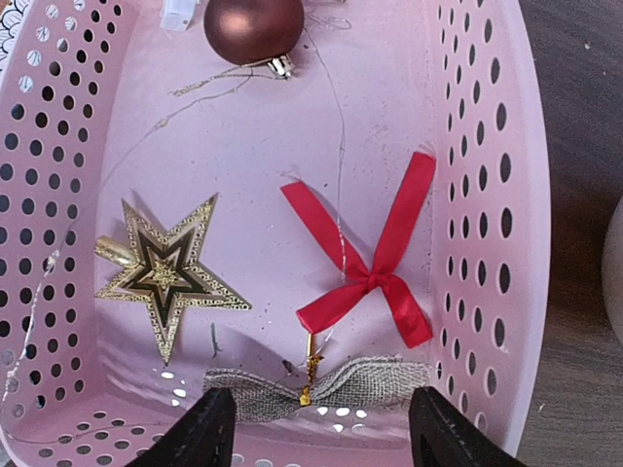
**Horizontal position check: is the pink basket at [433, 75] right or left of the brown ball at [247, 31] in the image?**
right

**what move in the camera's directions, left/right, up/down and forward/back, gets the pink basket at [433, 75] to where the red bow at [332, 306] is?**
0.052 m left / 0.111 m down / 0.004 m back

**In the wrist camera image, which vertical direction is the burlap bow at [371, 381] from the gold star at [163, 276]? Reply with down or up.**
down

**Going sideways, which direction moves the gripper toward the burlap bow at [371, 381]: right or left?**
right

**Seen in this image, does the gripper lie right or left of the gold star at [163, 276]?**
right

